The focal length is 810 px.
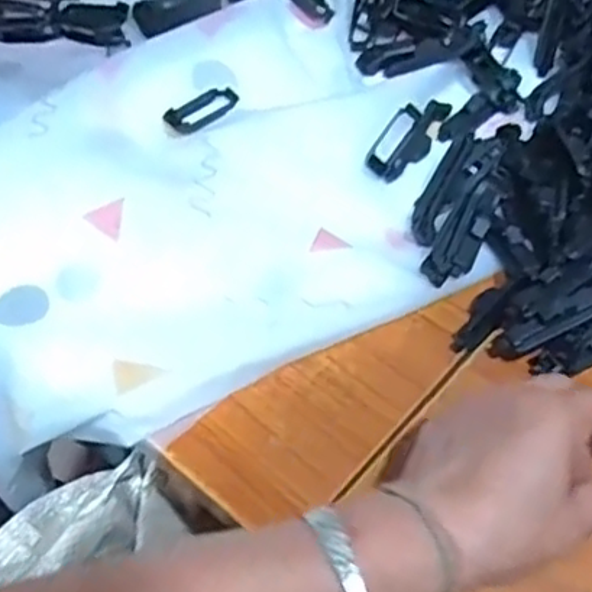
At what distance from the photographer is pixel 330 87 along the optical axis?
1.825 feet

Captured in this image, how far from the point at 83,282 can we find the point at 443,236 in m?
0.211

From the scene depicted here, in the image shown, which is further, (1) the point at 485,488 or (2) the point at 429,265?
(2) the point at 429,265

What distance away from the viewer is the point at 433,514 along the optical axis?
319 millimetres

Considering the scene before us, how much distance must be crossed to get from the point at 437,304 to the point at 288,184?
117 mm

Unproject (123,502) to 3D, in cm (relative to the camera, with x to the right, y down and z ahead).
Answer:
(-10.0, 12.1, 47.0)

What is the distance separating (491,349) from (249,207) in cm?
16.3

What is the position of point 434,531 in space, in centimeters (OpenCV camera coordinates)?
(5.5, 9.3, 31.4)

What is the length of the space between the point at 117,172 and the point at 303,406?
182 millimetres

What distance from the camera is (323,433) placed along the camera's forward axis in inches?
17.00

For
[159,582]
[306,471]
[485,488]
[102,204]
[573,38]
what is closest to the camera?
[159,582]

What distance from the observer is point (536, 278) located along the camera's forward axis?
0.443m

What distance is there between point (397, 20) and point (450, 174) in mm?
153

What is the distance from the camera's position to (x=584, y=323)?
0.429 meters

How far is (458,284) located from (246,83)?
204 mm

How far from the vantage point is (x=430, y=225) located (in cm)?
48.2

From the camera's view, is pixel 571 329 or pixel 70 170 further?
pixel 70 170

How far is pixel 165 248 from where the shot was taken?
1.543 feet

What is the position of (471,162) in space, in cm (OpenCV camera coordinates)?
(11.0, -8.3, 50.6)

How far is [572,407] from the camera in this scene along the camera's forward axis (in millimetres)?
347

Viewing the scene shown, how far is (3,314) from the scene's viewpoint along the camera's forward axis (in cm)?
46.4

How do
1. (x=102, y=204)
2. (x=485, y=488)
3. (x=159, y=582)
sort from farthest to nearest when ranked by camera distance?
(x=102, y=204), (x=485, y=488), (x=159, y=582)

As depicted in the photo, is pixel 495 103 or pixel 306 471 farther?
pixel 495 103
